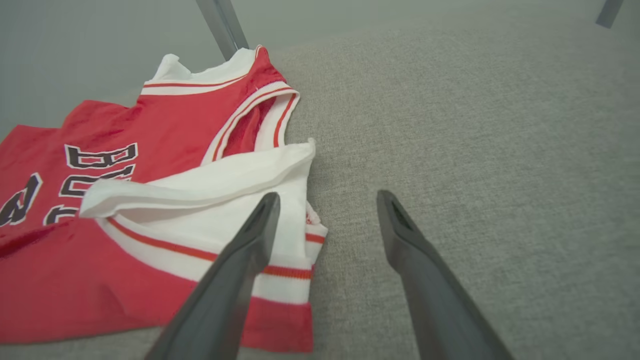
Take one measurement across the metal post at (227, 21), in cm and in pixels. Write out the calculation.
Real span ≈ 7.3 cm
Edges: (210, 30), (237, 17)
Span in the image = √((237 - 210)² + (30 - 17)²) = 30 px
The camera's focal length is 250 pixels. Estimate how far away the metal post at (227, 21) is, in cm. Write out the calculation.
Depth = focal length × real span / span in the image = 250 × 7.3 / 30 = 60.8 cm
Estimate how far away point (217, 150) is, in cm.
18.0
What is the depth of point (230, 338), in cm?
6.2
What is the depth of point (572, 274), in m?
0.097
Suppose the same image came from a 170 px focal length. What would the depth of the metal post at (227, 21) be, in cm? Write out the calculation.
Depth = focal length × real span / span in the image = 170 × 7.3 / 30 = 41.4 cm
